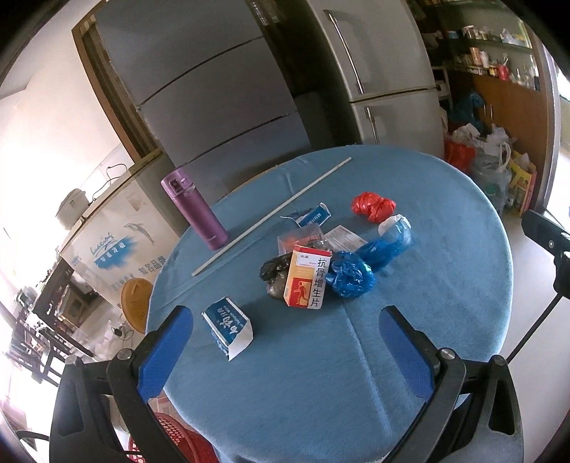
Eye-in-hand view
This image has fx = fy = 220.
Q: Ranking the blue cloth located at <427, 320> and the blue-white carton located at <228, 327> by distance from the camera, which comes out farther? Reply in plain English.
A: My answer is the blue-white carton.
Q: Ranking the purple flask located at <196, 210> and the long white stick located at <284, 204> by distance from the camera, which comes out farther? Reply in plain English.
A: My answer is the long white stick.
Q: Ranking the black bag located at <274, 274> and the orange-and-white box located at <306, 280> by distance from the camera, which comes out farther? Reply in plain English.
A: My answer is the black bag.
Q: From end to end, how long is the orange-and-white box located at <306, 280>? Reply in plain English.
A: 3.5 in end to end.
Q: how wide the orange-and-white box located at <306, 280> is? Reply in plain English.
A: Maybe 2.2 in.
